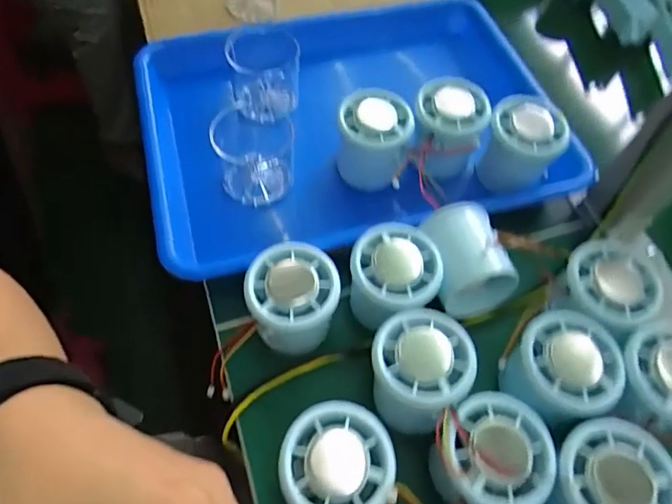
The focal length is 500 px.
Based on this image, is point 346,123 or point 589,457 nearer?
point 589,457

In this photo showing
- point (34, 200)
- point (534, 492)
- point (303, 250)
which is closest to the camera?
point (534, 492)

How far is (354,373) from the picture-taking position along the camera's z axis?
331mm

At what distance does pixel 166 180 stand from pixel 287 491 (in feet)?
0.730

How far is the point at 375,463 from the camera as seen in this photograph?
0.252 m

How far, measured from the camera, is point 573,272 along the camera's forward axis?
1.053 ft

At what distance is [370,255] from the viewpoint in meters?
0.318

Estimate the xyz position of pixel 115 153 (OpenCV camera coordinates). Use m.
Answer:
(-0.550, -0.246, 1.242)

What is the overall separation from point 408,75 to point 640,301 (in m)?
0.320

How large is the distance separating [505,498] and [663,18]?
0.504 m

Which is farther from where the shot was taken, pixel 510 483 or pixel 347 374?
pixel 347 374

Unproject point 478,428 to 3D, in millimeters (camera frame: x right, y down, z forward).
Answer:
(75, 93, 267)

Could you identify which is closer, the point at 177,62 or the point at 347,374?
the point at 347,374

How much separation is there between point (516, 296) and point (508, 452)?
0.132m

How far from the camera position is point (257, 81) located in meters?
0.445

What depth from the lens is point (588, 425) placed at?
0.270 meters

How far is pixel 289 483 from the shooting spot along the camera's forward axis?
245 millimetres

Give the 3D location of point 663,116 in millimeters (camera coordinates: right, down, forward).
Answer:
(200, -83, 308)

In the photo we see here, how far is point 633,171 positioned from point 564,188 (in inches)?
1.94

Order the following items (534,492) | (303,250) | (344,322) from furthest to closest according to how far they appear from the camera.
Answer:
(344,322)
(303,250)
(534,492)

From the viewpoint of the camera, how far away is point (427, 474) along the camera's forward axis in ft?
1.014

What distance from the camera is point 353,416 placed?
26.1 centimetres

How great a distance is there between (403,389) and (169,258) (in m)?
0.171
